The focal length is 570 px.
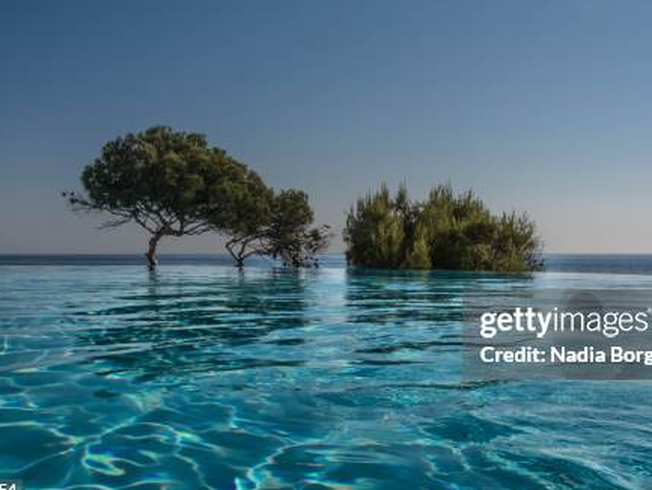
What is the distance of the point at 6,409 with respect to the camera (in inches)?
165

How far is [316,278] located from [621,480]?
62.2ft

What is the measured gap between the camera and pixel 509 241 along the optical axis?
83.5 ft

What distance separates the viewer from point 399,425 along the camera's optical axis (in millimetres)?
3615

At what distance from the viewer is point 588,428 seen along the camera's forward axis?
3471 millimetres

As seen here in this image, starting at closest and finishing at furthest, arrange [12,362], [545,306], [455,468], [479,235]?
1. [455,468]
2. [12,362]
3. [545,306]
4. [479,235]

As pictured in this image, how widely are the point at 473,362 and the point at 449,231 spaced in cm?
2069

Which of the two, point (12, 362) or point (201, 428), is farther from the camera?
point (12, 362)

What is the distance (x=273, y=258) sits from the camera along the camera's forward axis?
33.4 meters

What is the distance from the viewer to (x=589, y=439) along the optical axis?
129 inches

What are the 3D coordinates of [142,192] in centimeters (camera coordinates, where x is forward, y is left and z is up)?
(2976, 919, 265)

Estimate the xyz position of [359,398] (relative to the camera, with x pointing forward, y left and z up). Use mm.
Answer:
(4273, -252, -1154)

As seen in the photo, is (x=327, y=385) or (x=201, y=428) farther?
(x=327, y=385)

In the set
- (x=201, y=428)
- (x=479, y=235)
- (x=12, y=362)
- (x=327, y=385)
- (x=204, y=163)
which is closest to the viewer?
(x=201, y=428)

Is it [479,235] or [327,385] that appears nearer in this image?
[327,385]

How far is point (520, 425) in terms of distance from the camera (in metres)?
3.57

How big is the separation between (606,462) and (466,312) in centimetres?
693

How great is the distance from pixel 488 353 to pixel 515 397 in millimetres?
1937

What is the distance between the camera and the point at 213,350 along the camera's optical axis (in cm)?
634

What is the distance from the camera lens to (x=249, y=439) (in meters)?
3.46

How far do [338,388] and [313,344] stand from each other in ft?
7.04

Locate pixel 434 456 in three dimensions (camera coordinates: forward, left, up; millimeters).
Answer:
(3102, -599, -1164)

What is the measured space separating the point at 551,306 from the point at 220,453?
9.13 m
